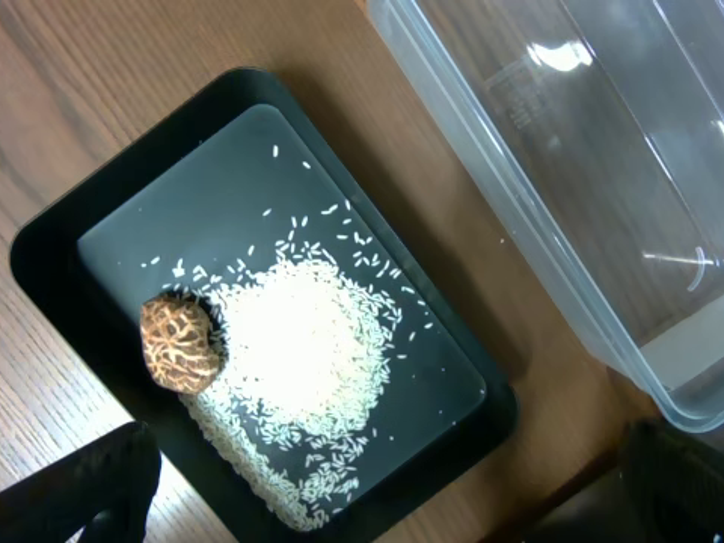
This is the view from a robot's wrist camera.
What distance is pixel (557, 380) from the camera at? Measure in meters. 0.333 meters
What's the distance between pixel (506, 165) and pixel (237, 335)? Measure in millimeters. 200 millimeters
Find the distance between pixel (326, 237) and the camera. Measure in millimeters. 322 millimeters
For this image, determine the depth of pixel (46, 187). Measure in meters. 0.322 meters
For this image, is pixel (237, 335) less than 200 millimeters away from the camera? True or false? False
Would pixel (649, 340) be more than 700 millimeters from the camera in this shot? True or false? False
